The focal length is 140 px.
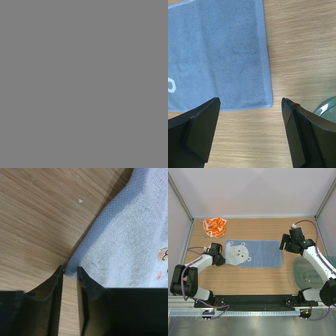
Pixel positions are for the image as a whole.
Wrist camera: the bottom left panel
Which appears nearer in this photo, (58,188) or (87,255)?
(58,188)

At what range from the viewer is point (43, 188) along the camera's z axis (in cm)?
11.0

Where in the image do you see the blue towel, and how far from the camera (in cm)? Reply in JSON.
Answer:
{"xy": [130, 234], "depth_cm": 15.4}

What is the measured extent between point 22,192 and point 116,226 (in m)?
0.094

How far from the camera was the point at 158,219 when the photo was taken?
0.505ft

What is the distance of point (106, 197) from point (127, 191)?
2.0 centimetres

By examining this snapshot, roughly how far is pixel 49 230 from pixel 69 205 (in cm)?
2.9

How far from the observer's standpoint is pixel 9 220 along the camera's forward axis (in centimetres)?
11.2

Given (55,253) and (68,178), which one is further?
(55,253)

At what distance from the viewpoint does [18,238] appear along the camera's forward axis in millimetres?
121

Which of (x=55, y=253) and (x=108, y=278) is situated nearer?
(x=55, y=253)

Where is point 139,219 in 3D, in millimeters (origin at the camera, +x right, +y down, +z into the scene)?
(57, -34, 147)

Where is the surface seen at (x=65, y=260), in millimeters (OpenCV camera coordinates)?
(-20, 9, 148)

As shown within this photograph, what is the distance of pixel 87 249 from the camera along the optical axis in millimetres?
148

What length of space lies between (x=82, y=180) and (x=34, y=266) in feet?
0.307

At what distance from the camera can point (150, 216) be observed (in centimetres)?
14.9

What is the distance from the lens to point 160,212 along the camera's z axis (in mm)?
152

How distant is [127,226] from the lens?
148mm
